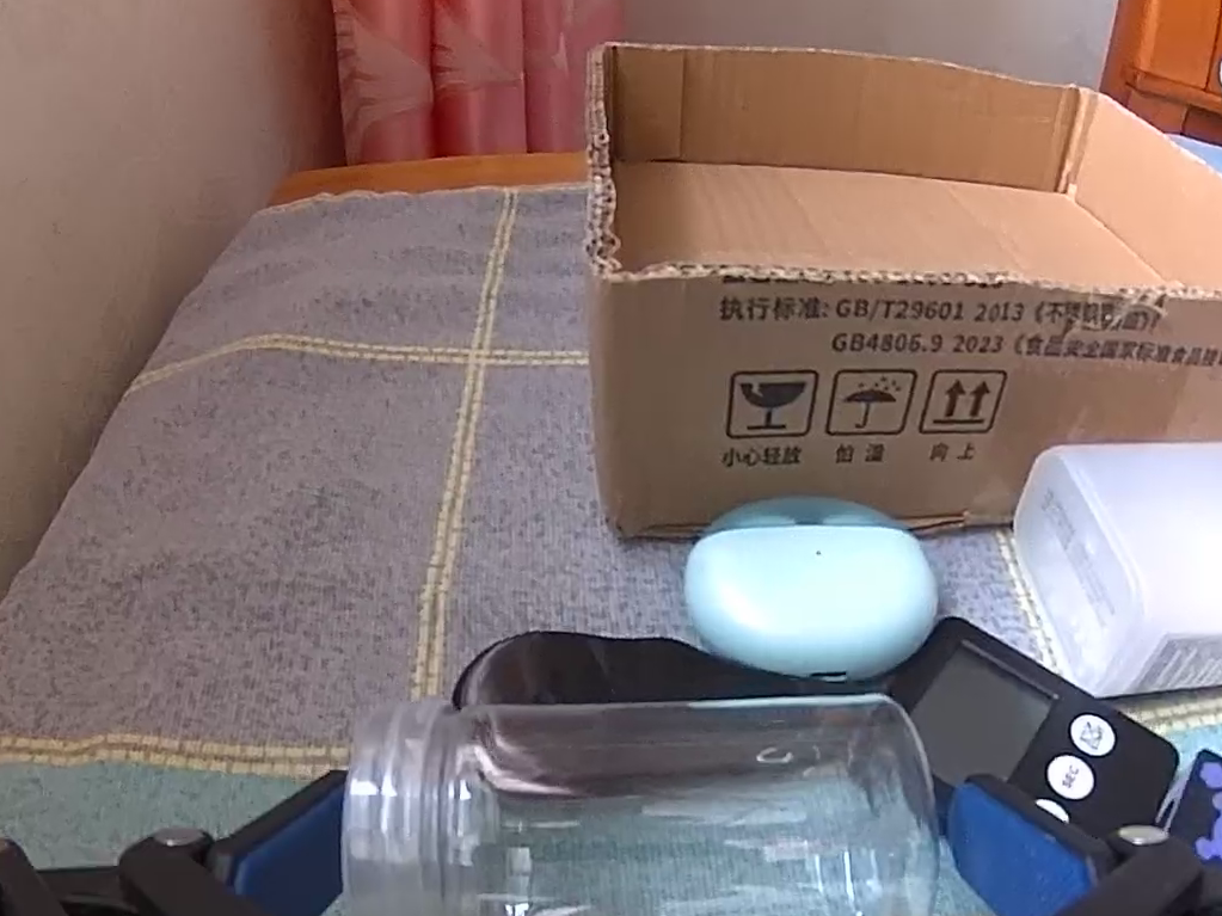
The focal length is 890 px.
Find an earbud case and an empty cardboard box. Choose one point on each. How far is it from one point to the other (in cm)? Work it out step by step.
Earbud case: pixel (805, 596), depth ≈ 19.5 cm
Empty cardboard box: pixel (974, 354), depth ≈ 19.6 cm
Gap in the image plane ≈ 7.0 cm
Depth gap = 19.6 − 19.5 = 0.1 cm
Distance = √(gap in the image plane² + depth gap²) = √(7.0² + 0.1²) = 7.0 cm
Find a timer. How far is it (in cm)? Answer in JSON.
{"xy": [1032, 723], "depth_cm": 18.7}
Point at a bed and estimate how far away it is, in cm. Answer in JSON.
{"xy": [292, 435], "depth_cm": 25.4}
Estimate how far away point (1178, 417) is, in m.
0.213
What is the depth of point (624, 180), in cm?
36.8
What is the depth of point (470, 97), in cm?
50.5
